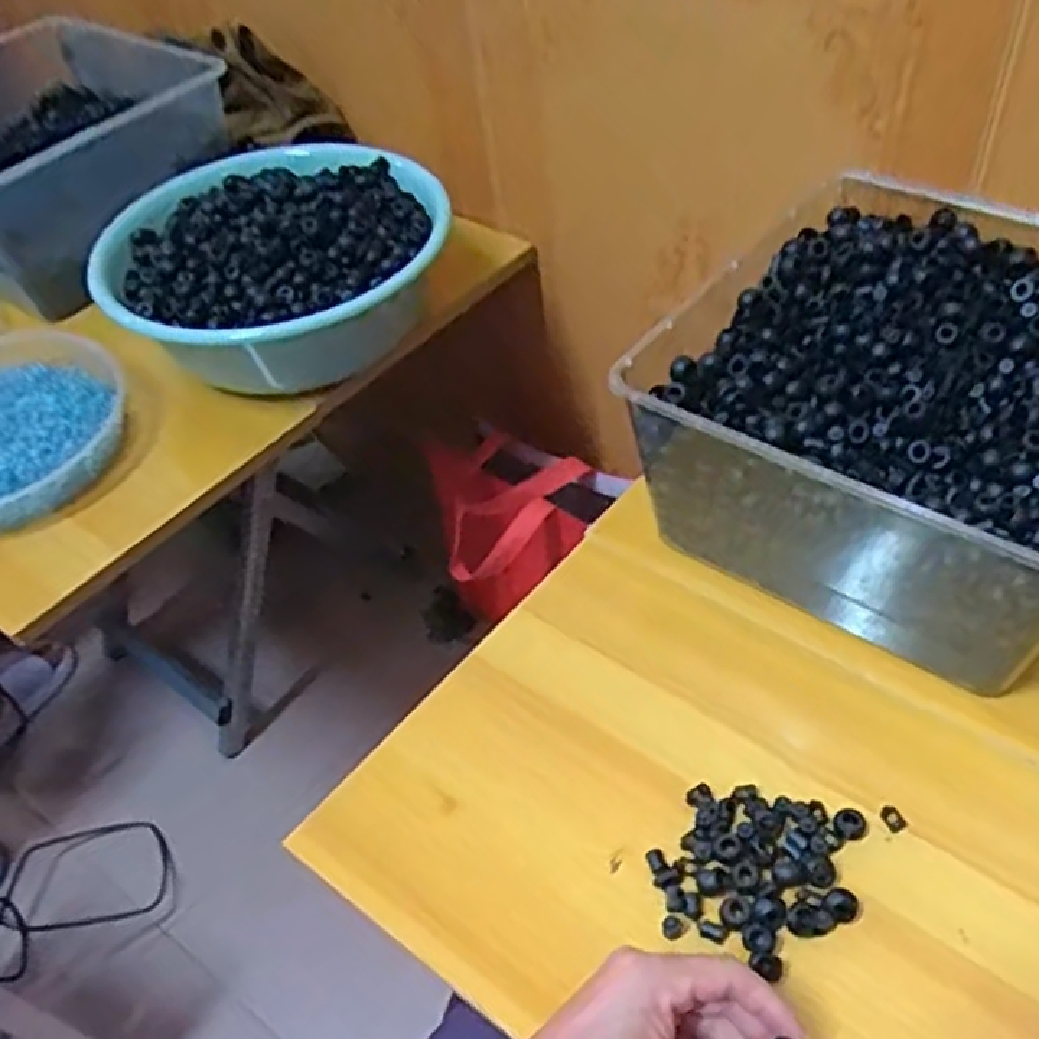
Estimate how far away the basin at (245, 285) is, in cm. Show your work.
Endpoints: (87, 262), (435, 260)
Real span ≈ 30.6 cm
Span in the image = √((435 - 87)² + (262 - 260)²) = 348 px
Focal length ≈ 930 px
Distance = focal length · real span / span in the image = 930 · 30.6 / 348 = 81.8 cm
